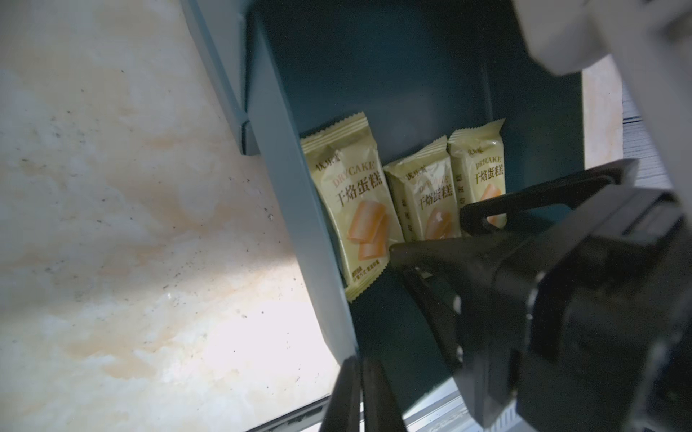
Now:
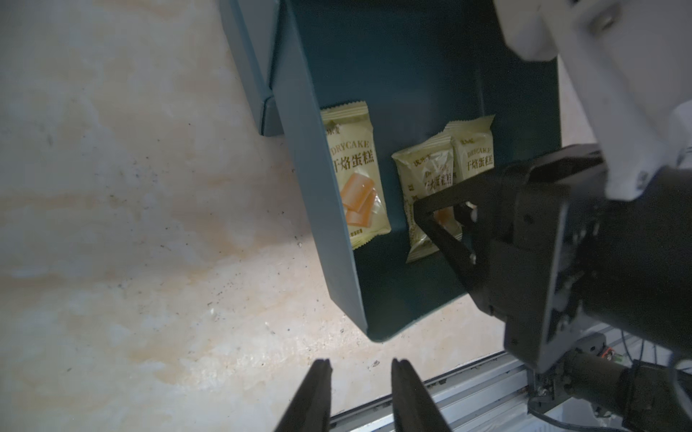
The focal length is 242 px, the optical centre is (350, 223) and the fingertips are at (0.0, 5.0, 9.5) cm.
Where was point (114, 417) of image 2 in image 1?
[56, 419]
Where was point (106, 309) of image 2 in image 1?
[33, 297]
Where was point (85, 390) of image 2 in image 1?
[17, 392]
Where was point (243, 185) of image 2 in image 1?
[197, 147]
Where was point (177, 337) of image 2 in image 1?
[129, 326]
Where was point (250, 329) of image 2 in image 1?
[217, 313]
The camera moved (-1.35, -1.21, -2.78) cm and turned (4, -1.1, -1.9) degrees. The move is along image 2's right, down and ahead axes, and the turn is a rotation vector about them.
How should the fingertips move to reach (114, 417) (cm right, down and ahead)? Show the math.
Same point in image 1: (56, 419)
Lens distortion: small
Corrected for the turn = (56, 419) rotated by (-4, 1.1, 1.9) degrees = (43, 433)
Disparity in x = 43 - 114 = -71 px
Pixels from centre = 43 - 350 = -307 px
Depth = (focal length * move right - pixels from centre * move ahead) / disparity = (242 * (-1.35) - (-307) * (-2.78)) / (-71) = (-326.7 - 853.46) / (-71) = -1180.16 / (-71) = 16.6 cm
Right of the camera: about -16.3 cm
Down from the camera: about 12.5 cm
From the fingertips = (right, down, depth) - fingertips = (-16.3, 12.5, 16.6) - (0.0, 5.0, 9.5) = (-16.3, 7.5, 7.1) cm
If I closed now, would that point be between the fingertips? no
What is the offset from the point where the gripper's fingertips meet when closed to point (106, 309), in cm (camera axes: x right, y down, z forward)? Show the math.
Same point in image 1: (33, 297)
Lens distortion: small
Corrected for the turn = (33, 297) rotated by (-4, 1.1, 1.9) degrees = (36, 303)
Disparity in x = 36 - 106 = -70 px
Pixels from centre = 36 - 350 = -314 px
Depth = (focal length * move right - pixels from centre * move ahead) / disparity = (242 * (-1.35) - (-314) * (-2.78)) / (-70) = (-326.7 - 872.92) / (-70) = -1199.62 / (-70) = 17.1 cm
Right of the camera: about -17.3 cm
Down from the camera: about 5.7 cm
From the fingertips = (right, down, depth) - fingertips = (-17.3, 5.7, 17.1) - (0.0, 5.0, 9.5) = (-17.3, 0.7, 7.6) cm
If I closed now, would that point be between the fingertips? no
